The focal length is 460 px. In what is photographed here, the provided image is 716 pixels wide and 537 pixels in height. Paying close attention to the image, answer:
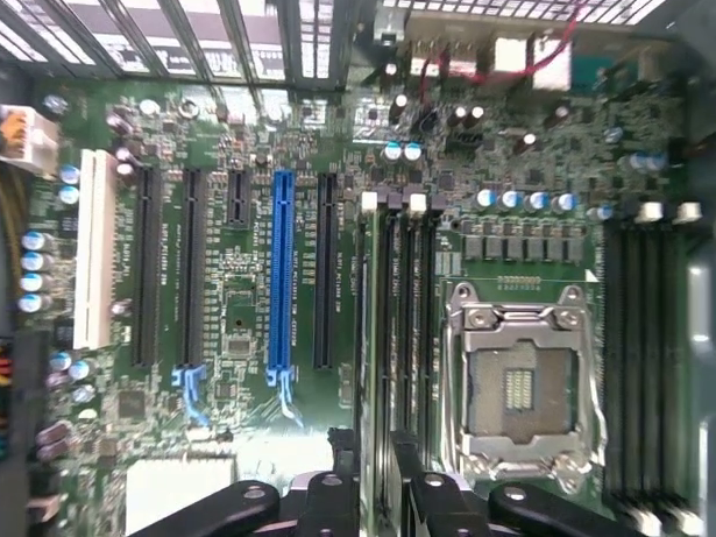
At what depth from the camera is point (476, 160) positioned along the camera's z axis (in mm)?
232

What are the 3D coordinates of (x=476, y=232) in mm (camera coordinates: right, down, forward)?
(59, -18, 229)

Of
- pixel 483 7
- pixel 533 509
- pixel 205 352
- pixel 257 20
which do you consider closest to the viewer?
pixel 533 509

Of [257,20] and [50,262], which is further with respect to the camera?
[50,262]

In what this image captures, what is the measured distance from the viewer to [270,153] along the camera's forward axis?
221mm

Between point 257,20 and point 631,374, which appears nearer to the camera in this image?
point 257,20

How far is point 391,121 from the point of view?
228mm

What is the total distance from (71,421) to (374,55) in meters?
0.220

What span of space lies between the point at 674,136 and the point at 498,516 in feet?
0.788

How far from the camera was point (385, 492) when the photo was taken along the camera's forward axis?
21.2 cm

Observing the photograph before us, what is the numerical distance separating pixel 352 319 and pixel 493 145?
0.371 feet

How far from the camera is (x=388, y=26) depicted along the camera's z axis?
0.200 meters

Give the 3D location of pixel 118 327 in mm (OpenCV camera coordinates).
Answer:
(-111, 28, 210)

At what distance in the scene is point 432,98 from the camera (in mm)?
230

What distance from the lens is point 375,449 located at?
8.53 inches

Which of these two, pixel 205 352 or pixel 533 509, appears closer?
pixel 533 509

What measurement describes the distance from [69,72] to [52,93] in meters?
0.013

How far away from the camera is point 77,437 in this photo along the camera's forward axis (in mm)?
206

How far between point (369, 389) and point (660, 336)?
153mm

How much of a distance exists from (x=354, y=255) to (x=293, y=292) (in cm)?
3.4

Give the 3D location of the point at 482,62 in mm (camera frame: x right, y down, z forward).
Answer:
(59, -97, 217)

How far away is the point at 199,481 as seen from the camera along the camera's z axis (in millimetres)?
205

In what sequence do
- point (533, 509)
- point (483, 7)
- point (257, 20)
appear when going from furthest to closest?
1. point (483, 7)
2. point (257, 20)
3. point (533, 509)
